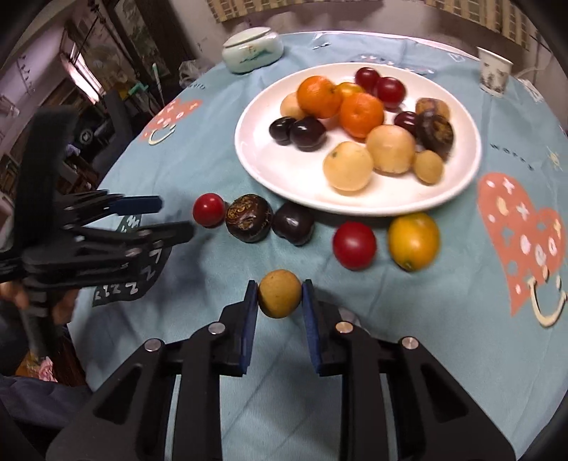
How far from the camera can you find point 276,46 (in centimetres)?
32.9

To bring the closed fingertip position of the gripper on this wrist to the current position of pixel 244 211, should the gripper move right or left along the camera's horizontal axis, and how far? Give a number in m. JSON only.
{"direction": "left", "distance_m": 0.031}

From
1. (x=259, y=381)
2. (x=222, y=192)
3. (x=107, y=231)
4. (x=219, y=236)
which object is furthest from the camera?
(x=222, y=192)

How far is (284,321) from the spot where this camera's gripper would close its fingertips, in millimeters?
31

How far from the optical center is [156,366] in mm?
52

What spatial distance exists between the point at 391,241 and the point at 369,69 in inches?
8.53

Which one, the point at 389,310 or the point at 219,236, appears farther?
the point at 219,236

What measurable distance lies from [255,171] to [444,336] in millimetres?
191

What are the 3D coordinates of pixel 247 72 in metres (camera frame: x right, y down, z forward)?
(-0.072, -0.337, 0.370)

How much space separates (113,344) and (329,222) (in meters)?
0.265

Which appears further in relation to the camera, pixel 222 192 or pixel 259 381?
pixel 222 192

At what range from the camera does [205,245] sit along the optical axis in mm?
192

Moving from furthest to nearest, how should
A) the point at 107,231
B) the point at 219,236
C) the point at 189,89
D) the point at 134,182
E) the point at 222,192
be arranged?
1. the point at 189,89
2. the point at 134,182
3. the point at 222,192
4. the point at 219,236
5. the point at 107,231

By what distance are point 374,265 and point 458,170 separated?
0.364 feet

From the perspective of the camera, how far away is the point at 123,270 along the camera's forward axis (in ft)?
0.356

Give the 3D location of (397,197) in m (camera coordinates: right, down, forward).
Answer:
(0.090, -0.027, 0.151)

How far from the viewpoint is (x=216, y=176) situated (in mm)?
229

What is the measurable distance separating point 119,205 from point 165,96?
1.673 metres

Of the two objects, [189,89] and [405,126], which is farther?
[189,89]

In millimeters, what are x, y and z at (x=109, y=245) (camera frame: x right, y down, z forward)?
(-100, 8, 98)

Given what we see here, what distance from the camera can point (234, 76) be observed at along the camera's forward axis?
379 mm

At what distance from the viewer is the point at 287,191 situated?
0.150 meters

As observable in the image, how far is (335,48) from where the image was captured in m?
0.331

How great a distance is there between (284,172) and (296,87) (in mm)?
147

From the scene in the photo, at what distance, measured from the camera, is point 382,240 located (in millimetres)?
149

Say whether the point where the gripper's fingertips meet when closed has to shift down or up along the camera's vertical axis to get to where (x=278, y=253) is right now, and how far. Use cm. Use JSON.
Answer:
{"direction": "up", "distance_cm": 2.0}

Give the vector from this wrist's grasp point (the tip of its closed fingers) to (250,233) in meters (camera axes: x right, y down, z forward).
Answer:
(-0.025, -0.035, 0.038)
